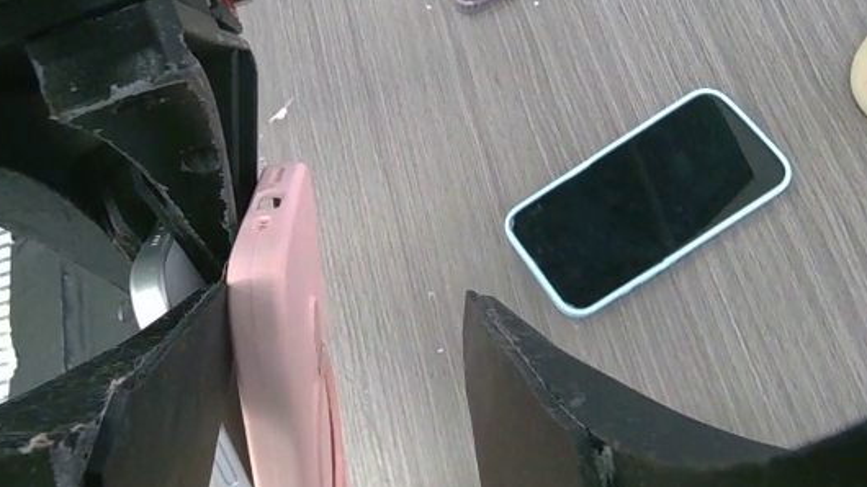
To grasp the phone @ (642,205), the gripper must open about 7.7 centimetres.
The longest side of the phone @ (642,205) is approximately 15.2 centimetres.
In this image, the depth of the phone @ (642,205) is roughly 40.3 centimetres.
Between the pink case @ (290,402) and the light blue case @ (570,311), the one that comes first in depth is the pink case.
